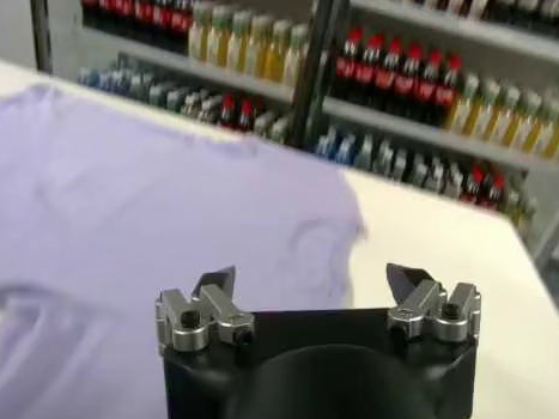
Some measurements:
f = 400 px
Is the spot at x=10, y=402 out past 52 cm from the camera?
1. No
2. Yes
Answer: 1.
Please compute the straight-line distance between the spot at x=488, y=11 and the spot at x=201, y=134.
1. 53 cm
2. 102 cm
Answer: 2.
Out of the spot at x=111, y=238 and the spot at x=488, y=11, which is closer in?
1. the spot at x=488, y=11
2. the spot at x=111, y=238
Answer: 2.
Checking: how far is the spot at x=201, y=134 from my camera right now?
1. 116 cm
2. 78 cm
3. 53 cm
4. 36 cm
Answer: 3.
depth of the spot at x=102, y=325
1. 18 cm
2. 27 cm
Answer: 2.
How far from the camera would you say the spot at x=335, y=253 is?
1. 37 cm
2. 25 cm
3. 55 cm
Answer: 1.
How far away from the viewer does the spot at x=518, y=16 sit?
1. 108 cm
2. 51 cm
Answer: 1.
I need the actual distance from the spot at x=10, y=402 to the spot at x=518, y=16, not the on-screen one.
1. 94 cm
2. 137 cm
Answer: 2.
